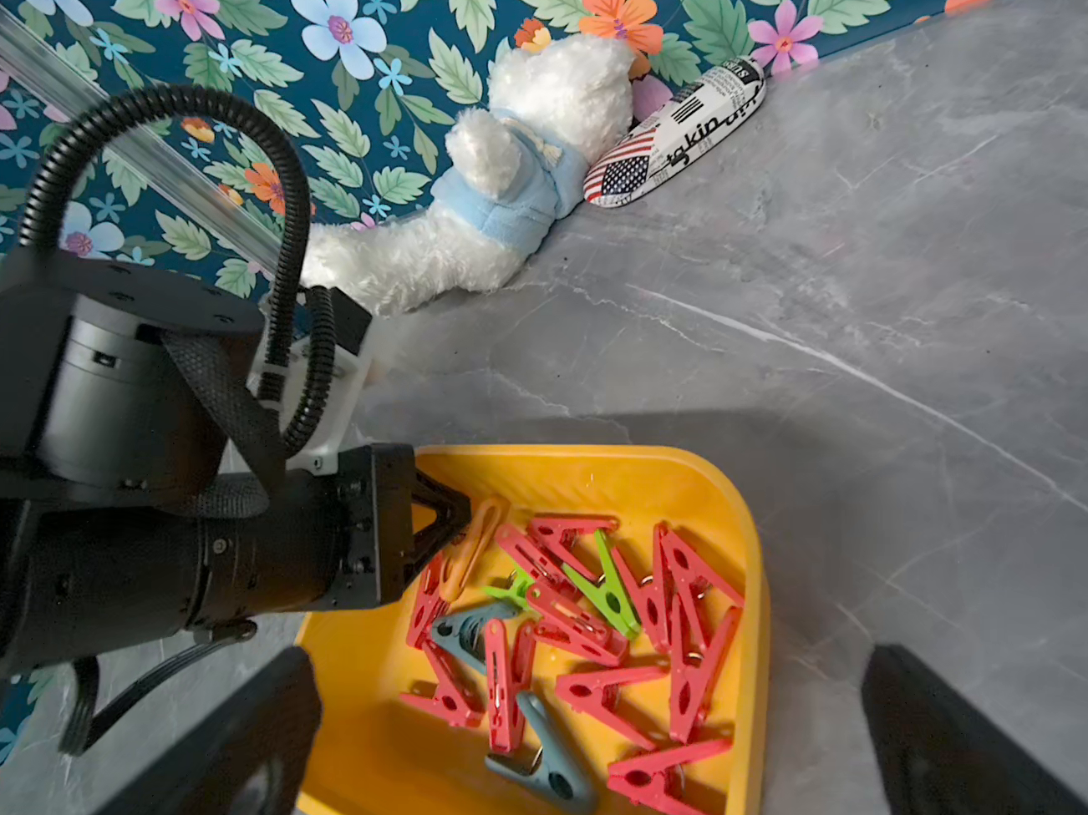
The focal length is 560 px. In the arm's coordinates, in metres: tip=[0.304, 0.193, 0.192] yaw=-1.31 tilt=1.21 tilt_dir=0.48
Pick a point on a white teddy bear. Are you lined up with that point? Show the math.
White teddy bear: at (496, 199)
Where the gripper would land, going straight down: (818, 780)
Gap right in the picture ≈ -0.122 m
Gap up in the picture ≈ 0.318 m
Picture right, in the arm's axes = (cos(yaw), sin(yaw)) = (cos(-1.31), sin(-1.31)) = (0.258, -0.966)
Picture up, in the arm's axes = (-sin(yaw), cos(yaw)) = (0.966, 0.258)
Move = gap right × picture right + gap up × picture up = -0.122 × (0.258, -0.966) + 0.318 × (0.966, 0.258) = (0.276, 0.200) m
Target = tip + move = (0.304, 0.193) + (0.276, 0.200) = (0.580, 0.393) m
Length of the move = √(0.276² + 0.200²) = 0.341 m
Lined up (within 0.02 m)? 0.341 ≥ 0.02, so no
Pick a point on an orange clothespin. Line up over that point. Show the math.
Orange clothespin: at (484, 534)
Where the gripper would land, going straight down: (818, 780)
Gap right in the picture ≈ -0.159 m
Gap up in the picture ≈ 0.117 m
Picture right, in the arm's axes = (cos(yaw), sin(yaw)) = (cos(-1.31), sin(-1.31)) = (0.258, -0.966)
Picture up, in the arm's axes = (-sin(yaw), cos(yaw)) = (0.966, 0.258)
Move = gap right × picture right + gap up × picture up = -0.159 × (0.258, -0.966) + 0.117 × (0.966, 0.258) = (0.072, 0.184) m
Target = tip + move = (0.304, 0.193) + (0.072, 0.184) = (0.376, 0.377) m
Length of the move = √(0.072² + 0.184²) = 0.198 m
Lined up to begin with (within 0.02 m)? 0.198 ≥ 0.02, so no
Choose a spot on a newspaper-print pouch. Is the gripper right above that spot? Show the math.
Newspaper-print pouch: at (678, 139)
Where the gripper would land, going straight down: (818, 780)
Gap right in the picture ≈ 0.001 m
Gap up in the picture ≈ 0.369 m
Picture right, in the arm's axes = (cos(yaw), sin(yaw)) = (cos(-1.31), sin(-1.31)) = (0.258, -0.966)
Picture up, in the arm's axes = (-sin(yaw), cos(yaw)) = (0.966, 0.258)
Move = gap right × picture right + gap up × picture up = 0.001 × (0.258, -0.966) + 0.369 × (0.966, 0.258) = (0.357, 0.094) m
Target = tip + move = (0.304, 0.193) + (0.357, 0.094) = (0.661, 0.287) m
Length of the move = √(0.357² + 0.094²) = 0.369 m
Lined up (within 0.02 m)? 0.369 ≥ 0.02, so no
